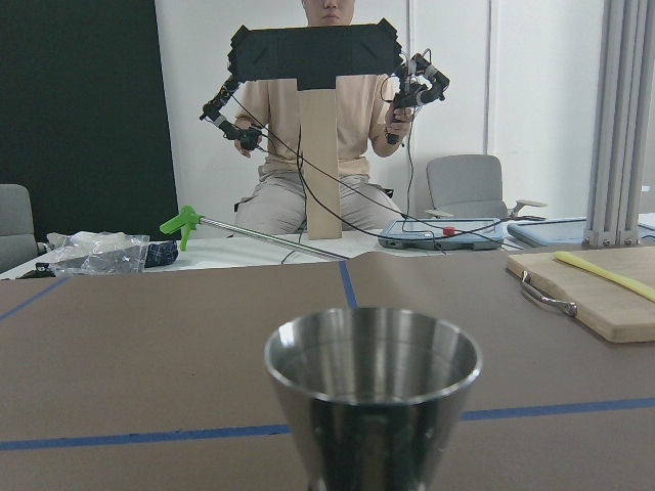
The photo places the spot at (349, 29) at a depth of 3.9ft.
In the depth comparison of the spot at (590, 318) and the spot at (410, 69), the closer one is the spot at (590, 318).
For the spot at (183, 30) versus the spot at (318, 102), closer to the camera is the spot at (318, 102).
From where the picture was taken, the spot at (172, 18) is about 7.7ft away.
